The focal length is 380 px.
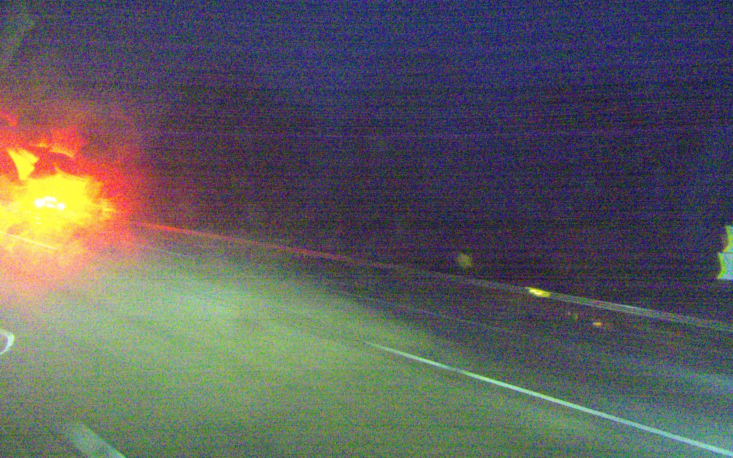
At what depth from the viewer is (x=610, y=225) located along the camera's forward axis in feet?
77.4

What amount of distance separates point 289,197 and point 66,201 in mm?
18726

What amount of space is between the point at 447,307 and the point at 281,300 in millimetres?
5077

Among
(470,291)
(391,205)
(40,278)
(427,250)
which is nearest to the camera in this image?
(40,278)

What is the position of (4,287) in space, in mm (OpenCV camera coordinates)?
(-5965, 754, 6173)

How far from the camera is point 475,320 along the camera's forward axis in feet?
28.7

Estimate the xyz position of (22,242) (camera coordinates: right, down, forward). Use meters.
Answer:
(-11.23, 0.10, 12.24)

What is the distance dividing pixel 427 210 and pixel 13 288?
103 feet

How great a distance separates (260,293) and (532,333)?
635 cm

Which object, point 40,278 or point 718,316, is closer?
point 40,278

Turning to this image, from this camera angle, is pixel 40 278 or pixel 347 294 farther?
pixel 347 294

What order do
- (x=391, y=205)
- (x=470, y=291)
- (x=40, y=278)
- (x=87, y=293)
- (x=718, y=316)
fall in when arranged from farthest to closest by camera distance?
(x=391, y=205) → (x=470, y=291) → (x=718, y=316) → (x=40, y=278) → (x=87, y=293)

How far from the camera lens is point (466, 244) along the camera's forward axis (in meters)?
27.1

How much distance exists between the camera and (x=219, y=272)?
1145 cm

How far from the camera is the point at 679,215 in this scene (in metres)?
33.0

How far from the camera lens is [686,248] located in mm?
32665

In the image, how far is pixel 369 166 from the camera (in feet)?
88.7

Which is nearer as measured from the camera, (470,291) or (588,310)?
(588,310)

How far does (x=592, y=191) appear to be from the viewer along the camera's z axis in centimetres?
3757

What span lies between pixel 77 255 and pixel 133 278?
402cm

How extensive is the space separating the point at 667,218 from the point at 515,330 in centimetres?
3441

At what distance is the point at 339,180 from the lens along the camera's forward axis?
106ft

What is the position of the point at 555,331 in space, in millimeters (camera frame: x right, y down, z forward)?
(4884, 2309, 9842)
